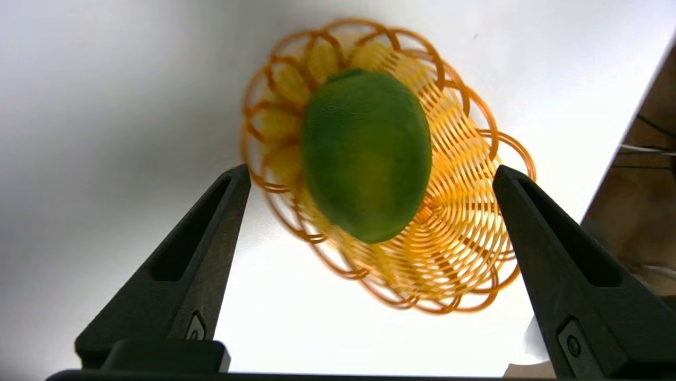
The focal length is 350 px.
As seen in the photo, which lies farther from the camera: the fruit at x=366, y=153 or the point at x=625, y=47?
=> point at x=625, y=47
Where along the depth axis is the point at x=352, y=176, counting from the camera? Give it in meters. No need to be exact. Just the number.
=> 0.15
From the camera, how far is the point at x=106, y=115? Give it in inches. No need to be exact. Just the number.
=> 8
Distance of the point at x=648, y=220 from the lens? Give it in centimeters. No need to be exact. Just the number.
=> 104
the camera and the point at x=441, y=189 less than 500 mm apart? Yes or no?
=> yes
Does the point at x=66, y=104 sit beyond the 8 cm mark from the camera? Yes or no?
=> yes
